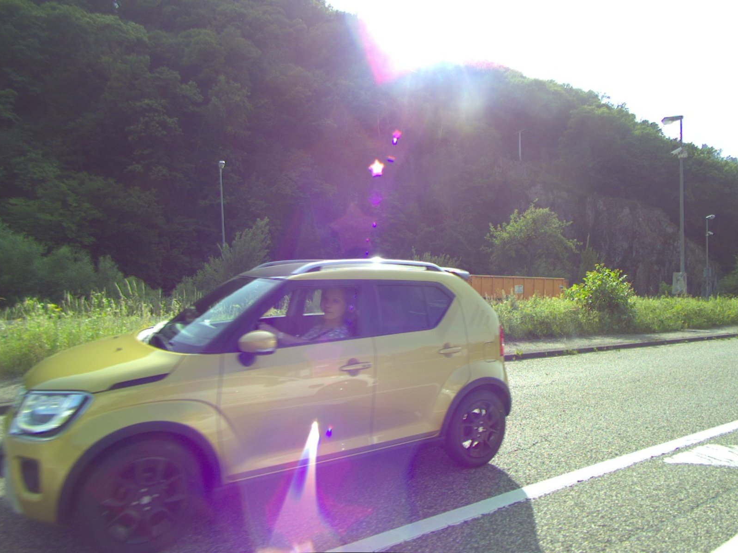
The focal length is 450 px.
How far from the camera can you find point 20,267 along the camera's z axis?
2815 centimetres

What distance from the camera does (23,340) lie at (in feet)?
20.1

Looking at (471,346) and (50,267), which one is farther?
(50,267)

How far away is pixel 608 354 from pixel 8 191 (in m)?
85.8

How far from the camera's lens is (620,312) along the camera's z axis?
42.7 feet

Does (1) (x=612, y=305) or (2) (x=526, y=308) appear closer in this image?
(2) (x=526, y=308)

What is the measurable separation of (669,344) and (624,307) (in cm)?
428

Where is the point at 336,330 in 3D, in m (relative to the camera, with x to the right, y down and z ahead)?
(-0.21, 0.34, 2.96)

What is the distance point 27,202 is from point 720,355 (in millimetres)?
69365

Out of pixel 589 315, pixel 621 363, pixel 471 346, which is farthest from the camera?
pixel 589 315

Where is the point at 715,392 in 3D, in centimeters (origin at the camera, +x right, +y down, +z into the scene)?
(437, 141, 583)

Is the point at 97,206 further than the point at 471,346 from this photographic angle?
Yes

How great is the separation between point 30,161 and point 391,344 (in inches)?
3208

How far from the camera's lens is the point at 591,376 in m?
6.53

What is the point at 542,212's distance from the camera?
38.6 metres

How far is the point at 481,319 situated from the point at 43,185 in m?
86.9

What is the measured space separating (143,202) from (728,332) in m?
68.3

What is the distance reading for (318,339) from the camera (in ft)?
9.64

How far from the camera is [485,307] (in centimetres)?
448

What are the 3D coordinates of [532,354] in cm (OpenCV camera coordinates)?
(141, 65, 394)

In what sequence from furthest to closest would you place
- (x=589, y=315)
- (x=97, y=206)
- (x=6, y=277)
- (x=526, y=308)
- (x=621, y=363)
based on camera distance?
(x=97, y=206)
(x=6, y=277)
(x=589, y=315)
(x=621, y=363)
(x=526, y=308)

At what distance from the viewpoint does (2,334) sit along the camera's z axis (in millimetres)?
6187

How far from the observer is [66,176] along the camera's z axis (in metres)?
61.0
